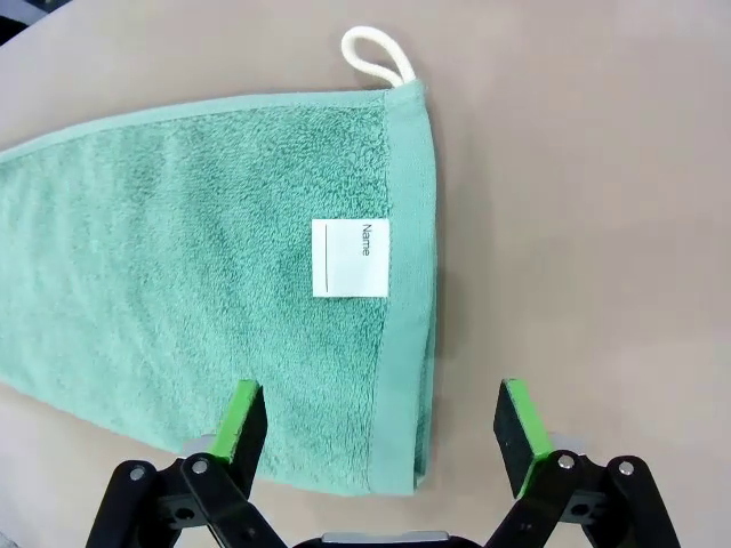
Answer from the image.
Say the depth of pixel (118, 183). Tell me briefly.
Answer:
The depth is 188 millimetres.
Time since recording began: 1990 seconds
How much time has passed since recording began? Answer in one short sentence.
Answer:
1990 seconds have passed since recording began.
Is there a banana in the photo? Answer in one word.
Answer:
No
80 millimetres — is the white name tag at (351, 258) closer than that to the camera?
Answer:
no
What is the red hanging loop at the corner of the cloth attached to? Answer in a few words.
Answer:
The loop is white, not red
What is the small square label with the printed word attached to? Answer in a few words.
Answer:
The green towel
